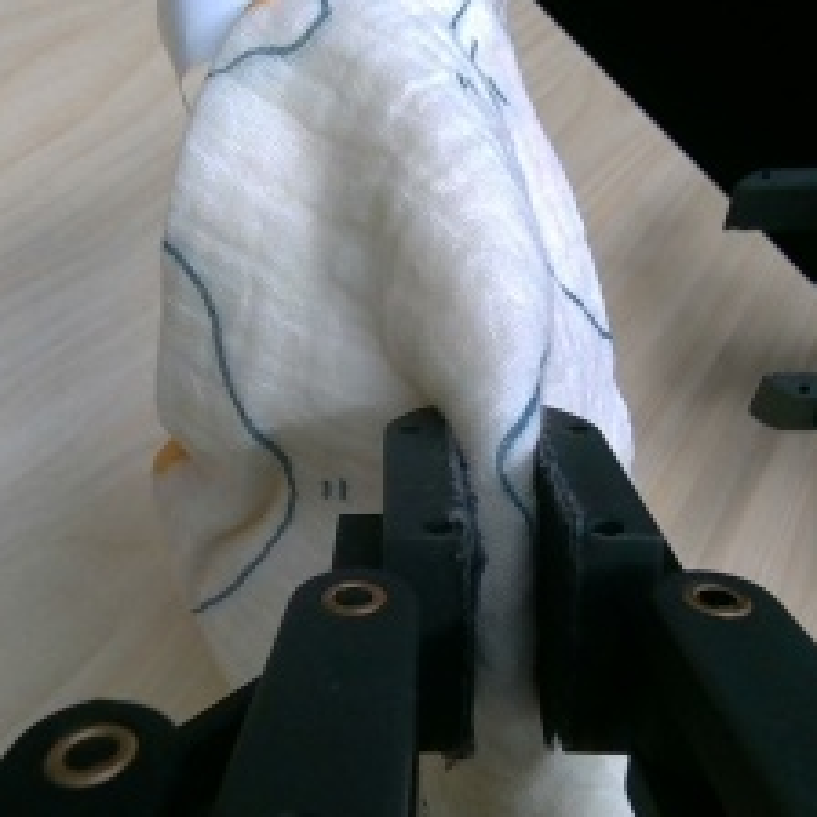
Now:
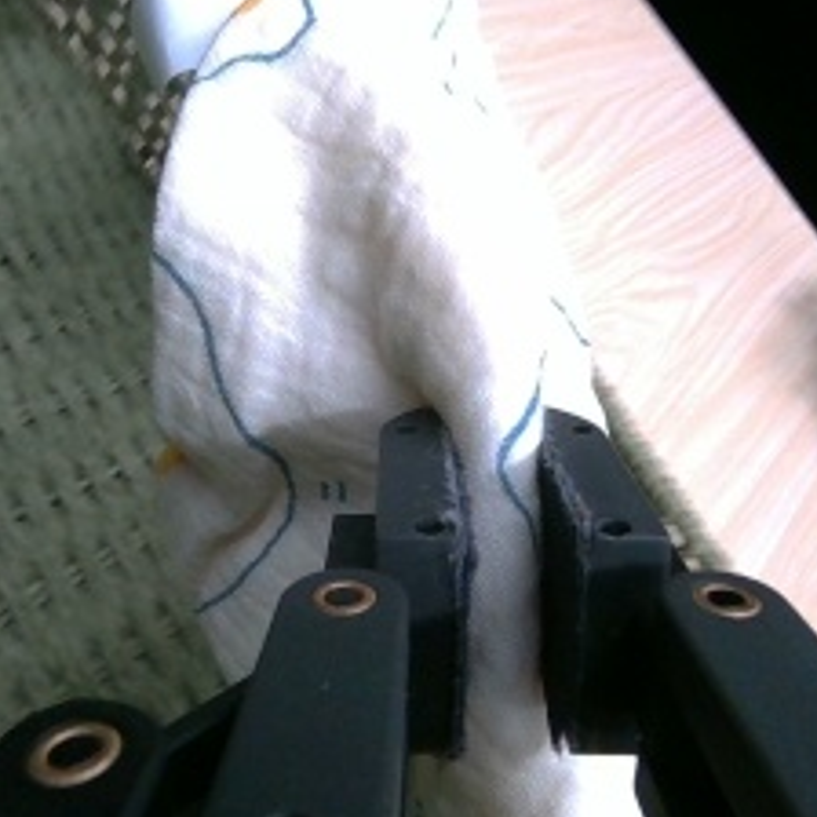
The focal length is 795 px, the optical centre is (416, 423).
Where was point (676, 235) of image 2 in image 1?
hidden
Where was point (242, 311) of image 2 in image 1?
moved
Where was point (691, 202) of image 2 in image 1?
hidden
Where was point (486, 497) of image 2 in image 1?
moved
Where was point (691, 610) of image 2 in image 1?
on the gripper
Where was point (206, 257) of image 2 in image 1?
moved
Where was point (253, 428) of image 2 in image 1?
moved
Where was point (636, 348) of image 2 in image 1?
hidden
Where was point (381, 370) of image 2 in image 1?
moved
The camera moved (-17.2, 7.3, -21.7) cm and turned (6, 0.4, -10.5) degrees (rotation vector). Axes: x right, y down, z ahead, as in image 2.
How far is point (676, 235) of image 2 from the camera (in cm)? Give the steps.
Match in image 1: hidden, so can't triangulate
Depth by eye ≈ 49.9 cm
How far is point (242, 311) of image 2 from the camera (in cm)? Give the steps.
Match in image 1: it moved, so can't triangulate
Depth by eye ≈ 10.6 cm
